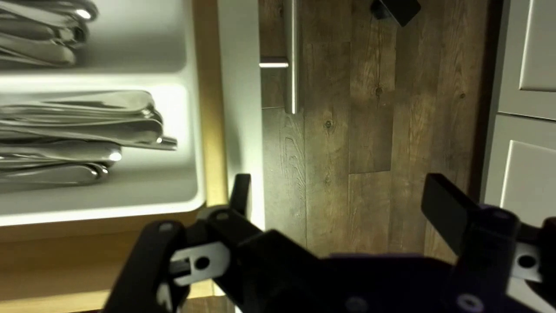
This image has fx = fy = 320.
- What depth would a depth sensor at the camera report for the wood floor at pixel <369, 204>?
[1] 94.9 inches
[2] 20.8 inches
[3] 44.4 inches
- 3
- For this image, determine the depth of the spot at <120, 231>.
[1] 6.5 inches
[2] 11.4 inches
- 2
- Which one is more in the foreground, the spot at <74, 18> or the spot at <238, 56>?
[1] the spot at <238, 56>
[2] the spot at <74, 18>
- 1
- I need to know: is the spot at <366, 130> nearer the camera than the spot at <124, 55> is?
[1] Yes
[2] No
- 2
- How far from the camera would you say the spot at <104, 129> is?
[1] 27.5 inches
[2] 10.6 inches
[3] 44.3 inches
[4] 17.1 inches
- 2
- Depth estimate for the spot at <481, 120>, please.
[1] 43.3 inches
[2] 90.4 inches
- 1
